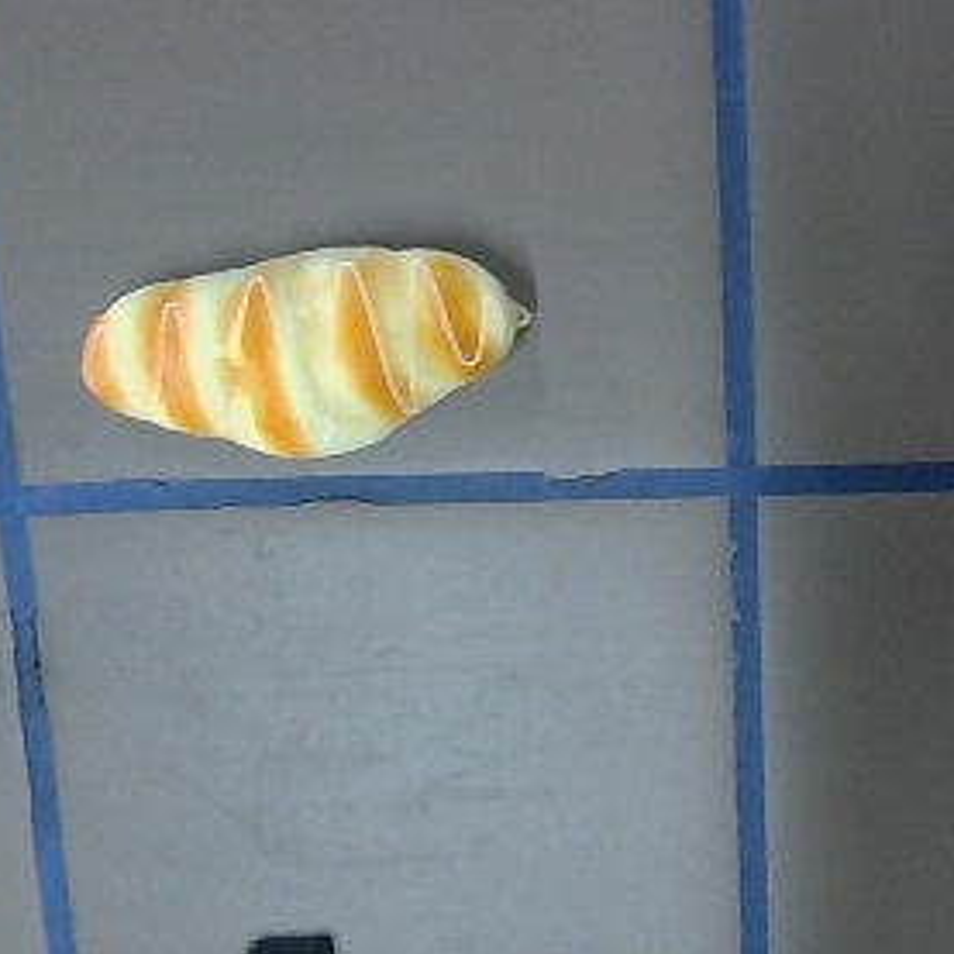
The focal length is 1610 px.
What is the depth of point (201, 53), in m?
0.50
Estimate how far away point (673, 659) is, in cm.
53.7
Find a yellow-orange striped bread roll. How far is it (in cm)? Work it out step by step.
Location: (294, 359)
Opposite edges: (98, 401), (525, 309)
Size in pixels = √((525 - 98)² + (401 - 309)²) = 437 px
Actual size ≈ 13.6 cm
Depth = focal length · actual size / size in pixels = 1610 · 13.6 / 437 = 50.1 cm
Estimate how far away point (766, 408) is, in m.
0.52
